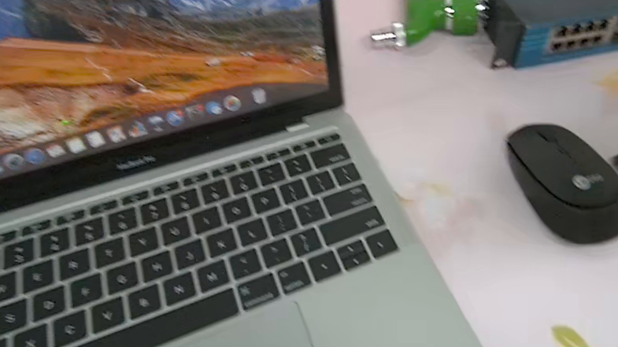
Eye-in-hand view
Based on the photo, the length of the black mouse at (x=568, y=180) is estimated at 9 centimetres.
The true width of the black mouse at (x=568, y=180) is 6 centimetres.
